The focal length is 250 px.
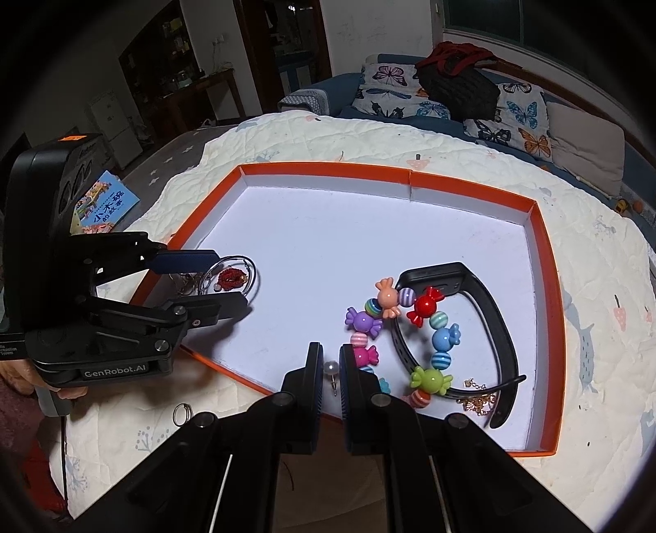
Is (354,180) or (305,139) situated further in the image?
(305,139)

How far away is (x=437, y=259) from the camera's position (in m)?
0.168

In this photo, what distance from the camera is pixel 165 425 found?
0.417 feet

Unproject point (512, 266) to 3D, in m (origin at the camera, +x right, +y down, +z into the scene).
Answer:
(0.138, -0.013, 0.153)

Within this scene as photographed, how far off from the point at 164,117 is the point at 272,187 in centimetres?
259.3

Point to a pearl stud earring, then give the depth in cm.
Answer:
(331, 368), 13.7 cm

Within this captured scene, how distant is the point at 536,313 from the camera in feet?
0.423

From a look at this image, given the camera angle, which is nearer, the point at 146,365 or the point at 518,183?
the point at 146,365

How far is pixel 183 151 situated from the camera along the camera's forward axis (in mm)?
439

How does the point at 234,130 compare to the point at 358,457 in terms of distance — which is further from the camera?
the point at 234,130

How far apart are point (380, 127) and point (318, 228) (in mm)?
223

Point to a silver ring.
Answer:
(181, 412)

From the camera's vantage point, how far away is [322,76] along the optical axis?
5.070 feet

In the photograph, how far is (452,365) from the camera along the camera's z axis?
12.6cm

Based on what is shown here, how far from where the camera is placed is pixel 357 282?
0.169 meters

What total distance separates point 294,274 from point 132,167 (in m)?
4.233

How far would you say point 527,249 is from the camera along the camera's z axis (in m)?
0.158

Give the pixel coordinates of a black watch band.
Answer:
[501,329]

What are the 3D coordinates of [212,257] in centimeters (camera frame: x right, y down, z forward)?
(-9.2, -2.1, 18.4)

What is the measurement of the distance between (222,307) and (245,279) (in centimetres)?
4.2

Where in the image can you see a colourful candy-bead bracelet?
(394,324)

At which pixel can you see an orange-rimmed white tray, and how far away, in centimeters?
(328, 169), 21.6 centimeters

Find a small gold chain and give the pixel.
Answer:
[478, 400]
